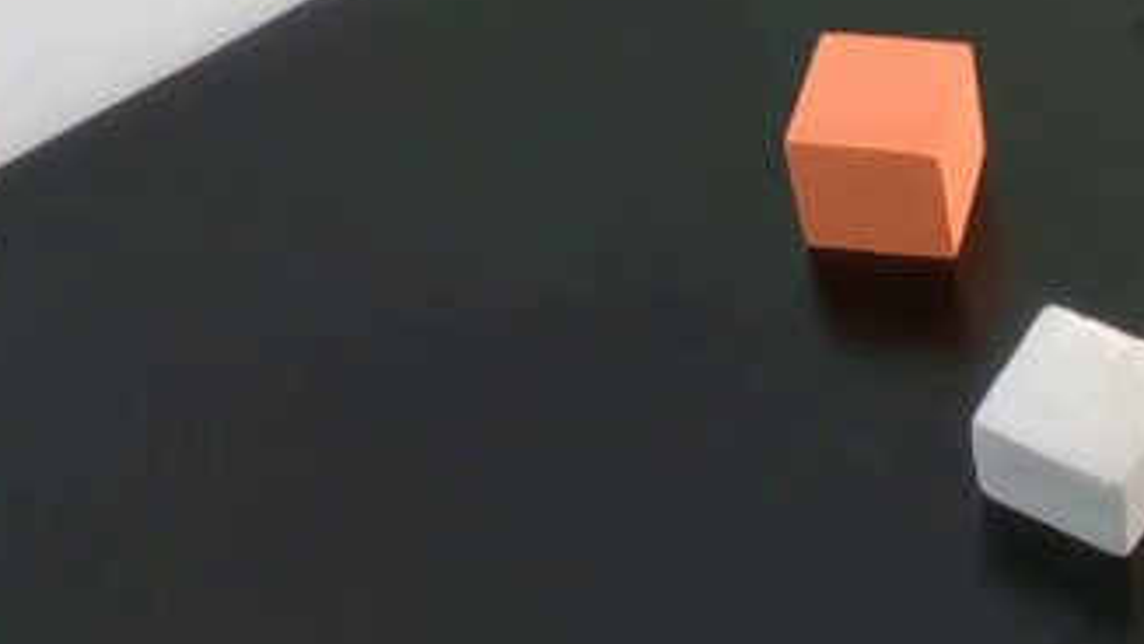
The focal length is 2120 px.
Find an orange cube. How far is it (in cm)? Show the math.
Position in the image: (886, 145)
Opposite edges: (876, 258), (893, 38)
Apparent size = √((893 − 876)² + (258 − 38)²) = 221 px
Physical size ≈ 5.2 cm
Depth = focal length × physical size ÷ apparent size = 2120 × 5.2 ÷ 221 = 49.9 cm
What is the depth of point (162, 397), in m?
0.499
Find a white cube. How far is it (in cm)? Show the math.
Position in the image: (1089, 421)
Opposite edges: (1037, 527), (1133, 336)
Apparent size = √((1133 − 1037)² + (527 − 336)²) = 214 px
Physical size ≈ 4.4 cm
Depth = focal length × physical size ÷ apparent size = 2120 × 4.4 ÷ 214 = 43.6 cm
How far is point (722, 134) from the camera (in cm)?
53.8
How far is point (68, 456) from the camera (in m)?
0.490
